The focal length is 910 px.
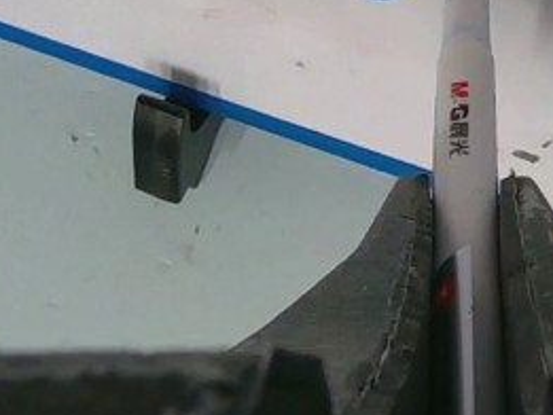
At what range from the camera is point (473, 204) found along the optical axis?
12.9 centimetres

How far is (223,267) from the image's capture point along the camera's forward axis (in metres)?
0.265

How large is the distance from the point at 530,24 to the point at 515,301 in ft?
0.339

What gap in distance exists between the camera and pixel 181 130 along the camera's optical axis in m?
0.234

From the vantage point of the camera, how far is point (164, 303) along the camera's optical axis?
0.270 meters

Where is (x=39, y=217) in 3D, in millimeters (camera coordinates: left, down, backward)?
(65, 2, -279)

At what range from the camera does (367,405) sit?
0.066m

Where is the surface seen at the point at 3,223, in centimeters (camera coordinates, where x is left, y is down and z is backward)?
(7.5, 0.3, -28.1)

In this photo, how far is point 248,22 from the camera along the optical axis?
0.708ft

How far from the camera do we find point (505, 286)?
104 millimetres

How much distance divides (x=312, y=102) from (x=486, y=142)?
3.70 inches

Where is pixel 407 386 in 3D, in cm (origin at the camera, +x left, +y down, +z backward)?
(-1.2, 1.6, -8.4)

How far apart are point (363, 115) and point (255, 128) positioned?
0.046 m

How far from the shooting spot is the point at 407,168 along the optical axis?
0.232 metres

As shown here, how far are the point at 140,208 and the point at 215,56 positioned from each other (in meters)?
0.059

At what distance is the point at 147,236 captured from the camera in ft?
0.888
